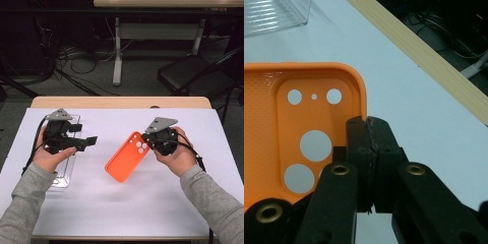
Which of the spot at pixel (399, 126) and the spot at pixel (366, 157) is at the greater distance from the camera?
spot at pixel (399, 126)
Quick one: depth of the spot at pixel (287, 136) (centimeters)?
9.8
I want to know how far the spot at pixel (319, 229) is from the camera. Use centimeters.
4.6
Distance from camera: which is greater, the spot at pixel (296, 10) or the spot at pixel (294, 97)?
spot at pixel (296, 10)
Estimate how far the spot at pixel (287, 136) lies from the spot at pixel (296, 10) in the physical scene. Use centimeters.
30.8
